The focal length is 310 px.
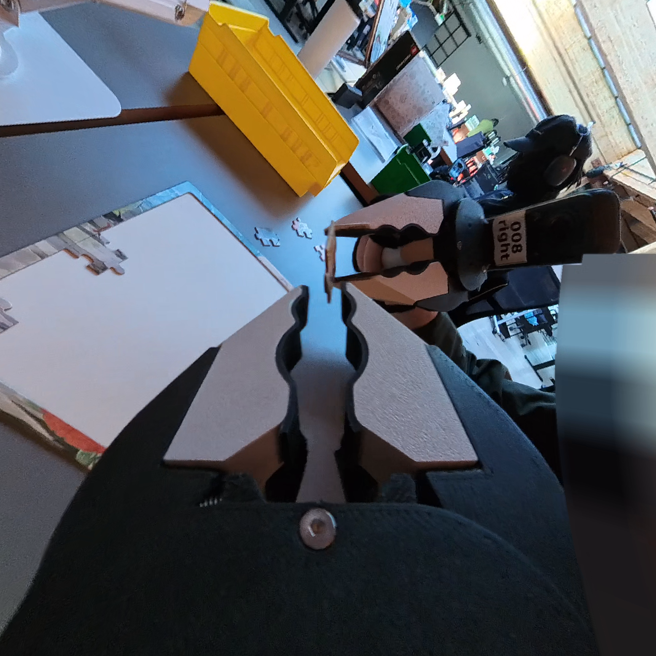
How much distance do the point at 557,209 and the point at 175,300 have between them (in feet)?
1.077

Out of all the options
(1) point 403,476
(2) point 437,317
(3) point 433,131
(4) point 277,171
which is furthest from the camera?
(3) point 433,131

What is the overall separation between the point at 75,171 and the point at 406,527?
1.286ft

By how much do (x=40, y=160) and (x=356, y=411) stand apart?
0.369m

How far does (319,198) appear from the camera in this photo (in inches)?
24.84

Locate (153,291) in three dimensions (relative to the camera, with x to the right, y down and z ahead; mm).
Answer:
(-169, -37, 294)

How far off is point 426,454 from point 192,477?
0.159 feet

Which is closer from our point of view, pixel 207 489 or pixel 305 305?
pixel 207 489

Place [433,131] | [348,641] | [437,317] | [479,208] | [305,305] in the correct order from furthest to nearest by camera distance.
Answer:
[433,131]
[437,317]
[479,208]
[305,305]
[348,641]

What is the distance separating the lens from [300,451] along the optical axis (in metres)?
0.341

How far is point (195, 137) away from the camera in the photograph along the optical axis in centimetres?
43.1

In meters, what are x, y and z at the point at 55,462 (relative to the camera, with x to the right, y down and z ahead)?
(-0.177, 0.086, 0.203)

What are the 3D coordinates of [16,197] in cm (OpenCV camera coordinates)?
(-25.3, -10.7, 24.4)

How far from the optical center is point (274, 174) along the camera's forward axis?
1.780ft

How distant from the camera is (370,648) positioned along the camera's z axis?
41mm

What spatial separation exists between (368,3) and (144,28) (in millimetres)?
5533

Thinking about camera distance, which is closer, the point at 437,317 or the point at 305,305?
the point at 305,305

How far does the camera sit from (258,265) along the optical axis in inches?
16.36

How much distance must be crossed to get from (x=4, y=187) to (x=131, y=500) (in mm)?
321

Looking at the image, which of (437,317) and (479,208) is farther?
(437,317)

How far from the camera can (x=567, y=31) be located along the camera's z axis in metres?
4.718

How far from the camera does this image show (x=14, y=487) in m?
0.187

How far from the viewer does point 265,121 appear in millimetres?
496
